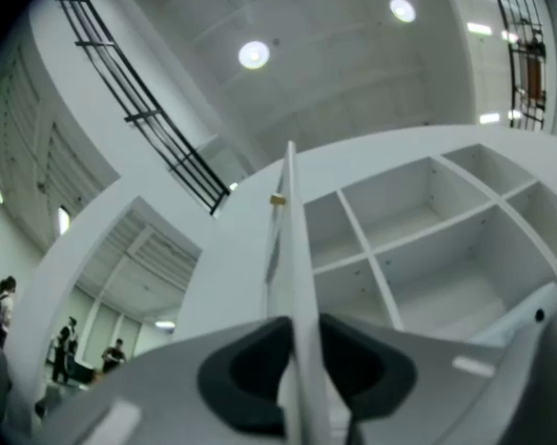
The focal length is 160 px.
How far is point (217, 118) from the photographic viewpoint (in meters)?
2.901

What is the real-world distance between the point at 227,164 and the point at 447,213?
3806 millimetres

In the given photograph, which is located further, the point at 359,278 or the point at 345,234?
the point at 345,234

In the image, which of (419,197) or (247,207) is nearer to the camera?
(419,197)

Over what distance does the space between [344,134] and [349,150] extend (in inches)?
111.92

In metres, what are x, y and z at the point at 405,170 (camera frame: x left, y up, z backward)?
(-0.462, 0.208, -0.469)

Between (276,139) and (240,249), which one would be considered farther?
(276,139)

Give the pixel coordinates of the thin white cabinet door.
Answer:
[295, 284]

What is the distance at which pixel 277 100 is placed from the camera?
3.159 m

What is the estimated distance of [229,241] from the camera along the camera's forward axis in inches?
49.96

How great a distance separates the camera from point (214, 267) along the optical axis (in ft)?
3.702

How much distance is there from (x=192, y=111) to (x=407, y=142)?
360.6 cm

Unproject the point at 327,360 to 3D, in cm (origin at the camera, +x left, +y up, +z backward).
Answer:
(-2.9, -8.8, -7.6)

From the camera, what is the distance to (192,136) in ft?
8.467

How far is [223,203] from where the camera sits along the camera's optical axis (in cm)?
233.2

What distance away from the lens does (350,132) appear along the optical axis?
345.8 cm

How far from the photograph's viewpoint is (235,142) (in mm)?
3187

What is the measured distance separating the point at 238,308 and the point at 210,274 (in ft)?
1.544
